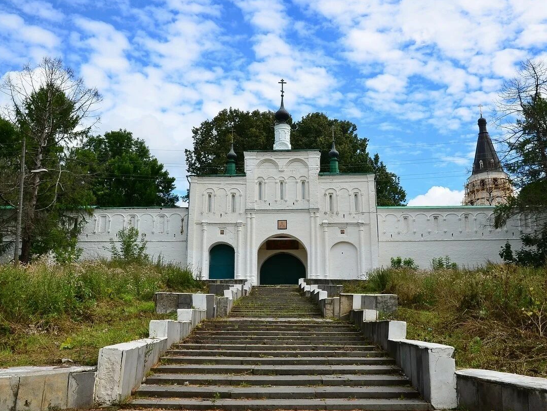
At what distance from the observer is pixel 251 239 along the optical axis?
2814 cm

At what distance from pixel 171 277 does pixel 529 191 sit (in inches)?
707

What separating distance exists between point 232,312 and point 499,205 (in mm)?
18893

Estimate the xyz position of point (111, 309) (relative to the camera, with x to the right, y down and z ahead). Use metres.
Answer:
(-3.79, 2.43, 10.94)

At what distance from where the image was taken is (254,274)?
1084 inches

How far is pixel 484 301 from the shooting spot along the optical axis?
904 centimetres

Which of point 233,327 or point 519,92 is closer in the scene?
point 233,327

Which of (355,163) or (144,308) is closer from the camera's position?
(144,308)

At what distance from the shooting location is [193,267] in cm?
2779

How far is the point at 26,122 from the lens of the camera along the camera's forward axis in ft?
76.6

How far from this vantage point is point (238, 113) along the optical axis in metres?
38.5

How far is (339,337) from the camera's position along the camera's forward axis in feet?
30.7

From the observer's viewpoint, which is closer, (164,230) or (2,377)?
(2,377)

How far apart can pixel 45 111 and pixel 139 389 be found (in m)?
20.5

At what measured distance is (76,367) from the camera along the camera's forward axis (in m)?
6.29

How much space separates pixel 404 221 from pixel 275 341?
2183 centimetres

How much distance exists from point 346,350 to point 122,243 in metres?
21.3

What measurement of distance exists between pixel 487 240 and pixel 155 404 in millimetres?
27088

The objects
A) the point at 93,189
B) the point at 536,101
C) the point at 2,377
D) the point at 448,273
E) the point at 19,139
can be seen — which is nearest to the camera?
the point at 2,377

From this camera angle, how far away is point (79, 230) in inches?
1121

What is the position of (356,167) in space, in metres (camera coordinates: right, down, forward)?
(6.56, -2.99, 36.82)

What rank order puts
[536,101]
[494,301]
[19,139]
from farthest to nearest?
[19,139], [536,101], [494,301]

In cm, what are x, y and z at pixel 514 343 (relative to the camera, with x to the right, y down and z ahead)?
(365, 208, 701)
